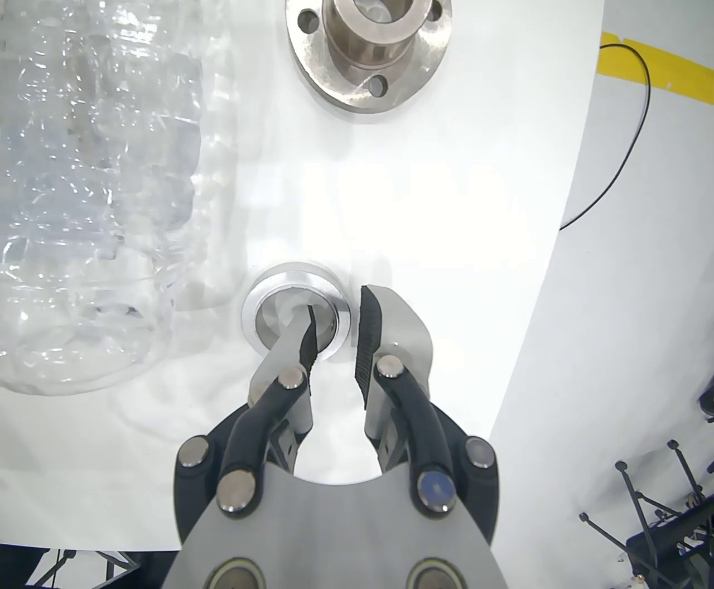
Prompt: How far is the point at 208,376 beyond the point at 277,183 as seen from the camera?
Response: 3.5cm

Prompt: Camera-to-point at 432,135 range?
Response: 11.5cm

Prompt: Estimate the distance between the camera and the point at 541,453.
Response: 118.0cm

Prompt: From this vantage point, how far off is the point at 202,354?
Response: 14.8cm

